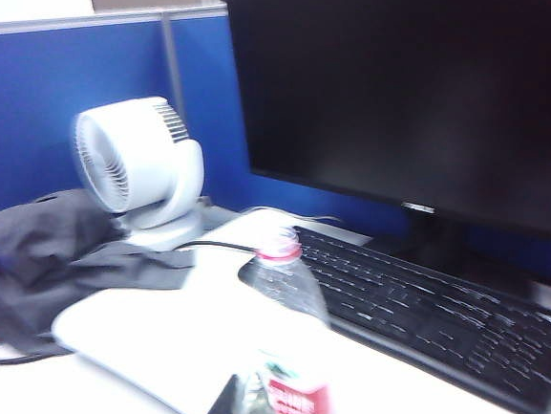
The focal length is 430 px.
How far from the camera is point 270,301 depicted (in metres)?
0.34

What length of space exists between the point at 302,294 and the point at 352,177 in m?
0.30

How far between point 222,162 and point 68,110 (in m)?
0.33

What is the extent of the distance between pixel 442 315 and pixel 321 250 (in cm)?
21.4

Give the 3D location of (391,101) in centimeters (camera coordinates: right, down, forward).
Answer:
(13.9, -12.6, 52.1)

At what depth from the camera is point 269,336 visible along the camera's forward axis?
35.0cm

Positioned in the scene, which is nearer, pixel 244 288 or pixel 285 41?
pixel 285 41

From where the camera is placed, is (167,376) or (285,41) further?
(285,41)

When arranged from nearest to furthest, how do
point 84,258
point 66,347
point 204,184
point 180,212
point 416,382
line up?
point 416,382, point 66,347, point 84,258, point 180,212, point 204,184

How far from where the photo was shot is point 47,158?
86.1 centimetres

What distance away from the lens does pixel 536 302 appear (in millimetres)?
579

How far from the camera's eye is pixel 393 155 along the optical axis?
547 mm

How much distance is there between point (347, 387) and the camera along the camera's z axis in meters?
0.48

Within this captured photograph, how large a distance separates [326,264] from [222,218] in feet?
1.38

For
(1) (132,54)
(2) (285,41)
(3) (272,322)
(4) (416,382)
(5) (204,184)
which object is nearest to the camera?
(3) (272,322)

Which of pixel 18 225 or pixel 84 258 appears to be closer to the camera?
pixel 18 225

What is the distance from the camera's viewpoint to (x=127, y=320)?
61.8 centimetres

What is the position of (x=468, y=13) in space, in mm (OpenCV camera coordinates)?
(191, -191, 430)

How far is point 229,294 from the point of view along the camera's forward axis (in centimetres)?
65.4

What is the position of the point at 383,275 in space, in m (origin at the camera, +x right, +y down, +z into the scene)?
(0.152, 0.097, 0.609)

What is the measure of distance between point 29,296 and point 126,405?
0.802 ft

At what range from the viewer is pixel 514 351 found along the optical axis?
0.47 metres

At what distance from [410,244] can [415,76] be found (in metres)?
0.25
